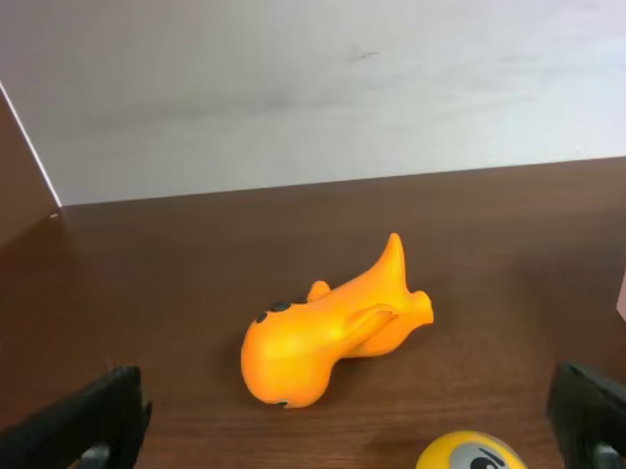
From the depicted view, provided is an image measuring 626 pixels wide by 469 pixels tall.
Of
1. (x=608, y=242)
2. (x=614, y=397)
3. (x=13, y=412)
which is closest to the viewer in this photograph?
(x=614, y=397)

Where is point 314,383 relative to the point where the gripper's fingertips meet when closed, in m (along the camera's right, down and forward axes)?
(-0.006, 0.064, 0.182)

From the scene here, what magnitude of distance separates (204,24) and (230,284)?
337 mm

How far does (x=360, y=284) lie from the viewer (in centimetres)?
30.3

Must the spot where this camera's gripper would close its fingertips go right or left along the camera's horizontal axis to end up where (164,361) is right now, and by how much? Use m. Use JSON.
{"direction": "left", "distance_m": 0.130}

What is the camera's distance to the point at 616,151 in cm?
54.2

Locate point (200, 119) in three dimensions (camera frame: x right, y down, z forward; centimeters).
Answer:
(-15.6, -16.1, 60.9)

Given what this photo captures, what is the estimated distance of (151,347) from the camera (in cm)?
38.0

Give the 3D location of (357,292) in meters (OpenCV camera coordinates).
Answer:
(0.032, 0.041, 0.297)

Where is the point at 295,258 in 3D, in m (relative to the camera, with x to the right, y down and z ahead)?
(-0.018, 0.026, 0.462)

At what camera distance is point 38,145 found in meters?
0.674

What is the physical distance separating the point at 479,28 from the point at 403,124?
147 millimetres

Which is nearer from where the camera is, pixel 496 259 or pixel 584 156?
pixel 496 259

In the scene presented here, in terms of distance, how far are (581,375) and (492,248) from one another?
1.184 ft

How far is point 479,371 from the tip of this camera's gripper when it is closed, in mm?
235

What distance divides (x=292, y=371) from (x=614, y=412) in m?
0.219

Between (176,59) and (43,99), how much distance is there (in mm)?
216

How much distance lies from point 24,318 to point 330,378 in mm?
337

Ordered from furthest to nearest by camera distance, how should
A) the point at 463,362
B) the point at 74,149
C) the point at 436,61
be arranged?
the point at 74,149 > the point at 436,61 > the point at 463,362

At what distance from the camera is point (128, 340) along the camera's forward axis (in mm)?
395

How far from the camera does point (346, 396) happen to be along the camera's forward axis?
296mm

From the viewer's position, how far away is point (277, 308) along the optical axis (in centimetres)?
28.7

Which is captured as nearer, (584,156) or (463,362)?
(463,362)

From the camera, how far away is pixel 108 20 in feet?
1.852

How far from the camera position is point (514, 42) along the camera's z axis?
498 millimetres

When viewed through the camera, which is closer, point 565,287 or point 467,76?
point 565,287

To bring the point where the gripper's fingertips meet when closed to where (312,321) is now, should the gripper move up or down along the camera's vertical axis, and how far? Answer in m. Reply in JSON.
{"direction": "down", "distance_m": 0.023}
